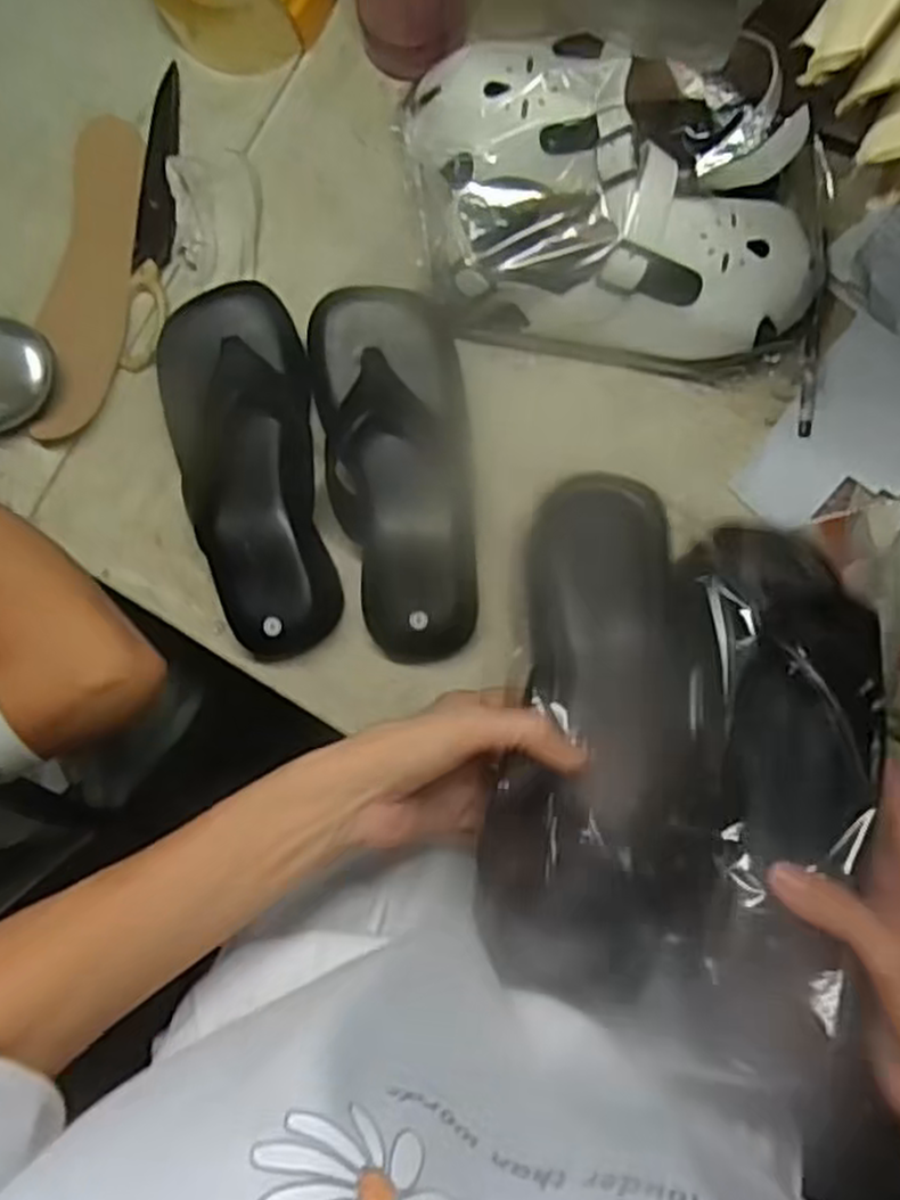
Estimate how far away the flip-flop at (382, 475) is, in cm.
56.0
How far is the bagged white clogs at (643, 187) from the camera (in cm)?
53.0
